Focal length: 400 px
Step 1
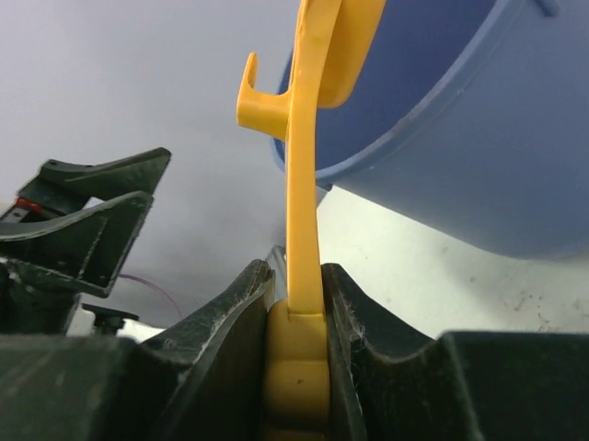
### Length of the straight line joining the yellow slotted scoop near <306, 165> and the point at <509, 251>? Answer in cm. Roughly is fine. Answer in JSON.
{"estimate_cm": 30}

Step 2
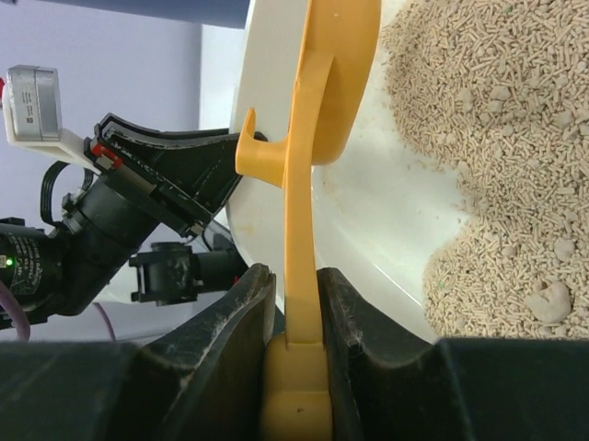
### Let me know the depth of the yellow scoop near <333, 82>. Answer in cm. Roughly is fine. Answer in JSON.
{"estimate_cm": 16}

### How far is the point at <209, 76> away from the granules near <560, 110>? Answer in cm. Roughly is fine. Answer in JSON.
{"estimate_cm": 65}

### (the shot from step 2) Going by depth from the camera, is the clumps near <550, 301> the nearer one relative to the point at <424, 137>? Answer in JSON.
{"estimate": true}

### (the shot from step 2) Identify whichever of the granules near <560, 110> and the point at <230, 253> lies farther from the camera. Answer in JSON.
{"estimate": "point at <230, 253>"}

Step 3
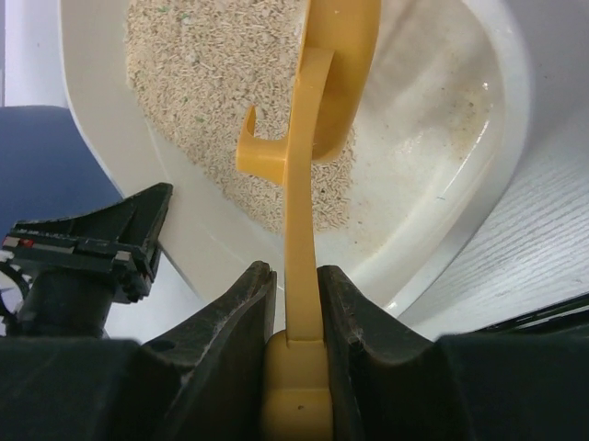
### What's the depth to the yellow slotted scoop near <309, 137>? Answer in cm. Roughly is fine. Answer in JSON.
{"estimate_cm": 15}

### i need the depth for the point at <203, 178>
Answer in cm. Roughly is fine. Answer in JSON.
{"estimate_cm": 37}

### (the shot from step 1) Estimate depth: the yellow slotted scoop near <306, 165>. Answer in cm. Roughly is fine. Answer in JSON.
{"estimate_cm": 13}

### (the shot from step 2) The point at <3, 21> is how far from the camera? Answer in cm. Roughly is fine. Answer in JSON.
{"estimate_cm": 65}

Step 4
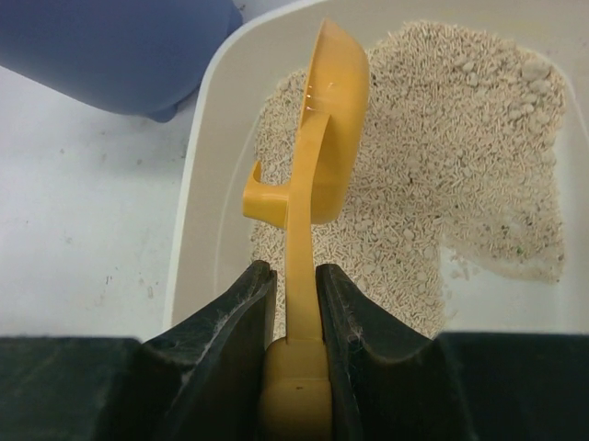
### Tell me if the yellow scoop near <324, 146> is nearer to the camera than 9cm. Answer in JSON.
{"estimate": false}

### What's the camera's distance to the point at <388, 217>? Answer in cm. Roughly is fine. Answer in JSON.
{"estimate_cm": 30}

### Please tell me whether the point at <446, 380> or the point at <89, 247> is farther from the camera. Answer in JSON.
{"estimate": "point at <89, 247>"}

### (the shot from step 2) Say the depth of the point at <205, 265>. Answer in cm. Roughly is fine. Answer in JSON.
{"estimate_cm": 59}

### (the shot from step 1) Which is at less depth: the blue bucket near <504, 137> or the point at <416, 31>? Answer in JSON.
{"estimate": "blue bucket near <504, 137>"}

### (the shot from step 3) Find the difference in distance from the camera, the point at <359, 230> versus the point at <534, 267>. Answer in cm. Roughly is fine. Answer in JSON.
{"estimate_cm": 7}

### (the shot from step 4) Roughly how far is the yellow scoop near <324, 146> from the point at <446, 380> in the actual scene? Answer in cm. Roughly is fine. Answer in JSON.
{"estimate_cm": 15}

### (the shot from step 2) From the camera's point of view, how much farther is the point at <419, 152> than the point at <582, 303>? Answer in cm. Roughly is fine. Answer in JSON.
{"estimate_cm": 10}

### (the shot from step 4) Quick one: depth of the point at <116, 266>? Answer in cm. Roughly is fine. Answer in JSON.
{"estimate_cm": 42}

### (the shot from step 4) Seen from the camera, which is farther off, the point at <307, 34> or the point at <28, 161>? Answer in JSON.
{"estimate": "point at <28, 161>"}

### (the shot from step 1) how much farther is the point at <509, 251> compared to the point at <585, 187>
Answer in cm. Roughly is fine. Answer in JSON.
{"estimate_cm": 9}

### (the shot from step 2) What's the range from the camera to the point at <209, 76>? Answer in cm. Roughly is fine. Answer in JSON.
{"estimate_cm": 73}

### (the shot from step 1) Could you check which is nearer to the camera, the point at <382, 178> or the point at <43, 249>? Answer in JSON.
{"estimate": "point at <382, 178>"}

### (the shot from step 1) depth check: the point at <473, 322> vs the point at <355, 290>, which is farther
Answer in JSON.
{"estimate": "point at <473, 322>"}

